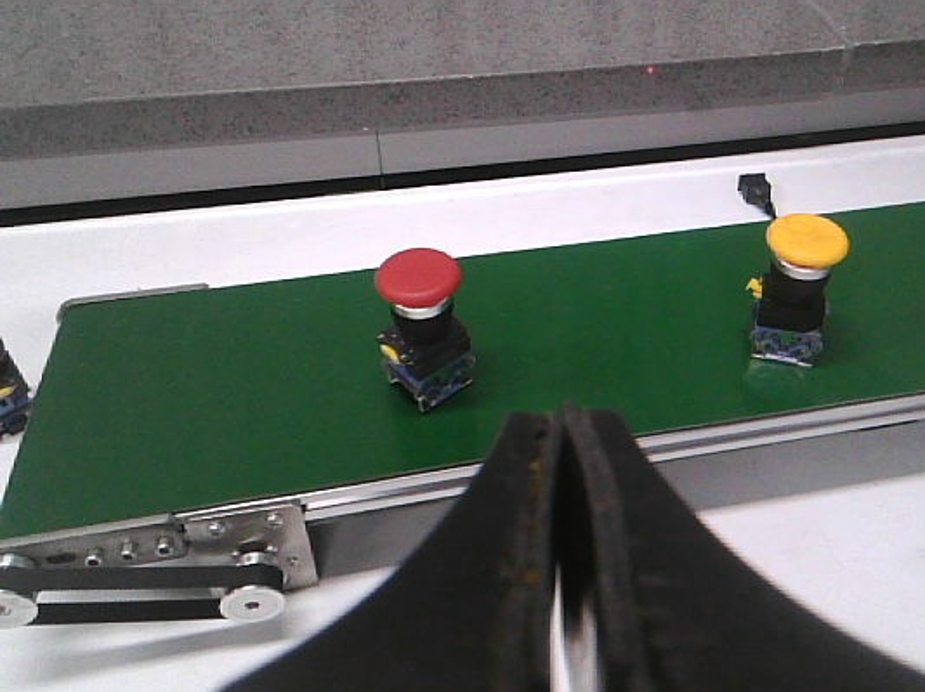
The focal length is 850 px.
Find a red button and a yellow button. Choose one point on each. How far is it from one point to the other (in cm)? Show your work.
Red button: pixel (419, 276), depth ~ 38.7 cm
Yellow button: pixel (804, 240), depth ~ 41.1 cm
Difference across the image ~ 18.3 cm
Depth difference = 41.1 - 38.7 = 2.4 cm
Total distance = sqrt(difference across the image**2 + depth difference**2) = sqrt(18.3**2 + 2.4**2) = 18.5 cm
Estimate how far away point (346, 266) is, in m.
0.603
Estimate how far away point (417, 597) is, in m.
0.071
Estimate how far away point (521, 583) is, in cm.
7.3
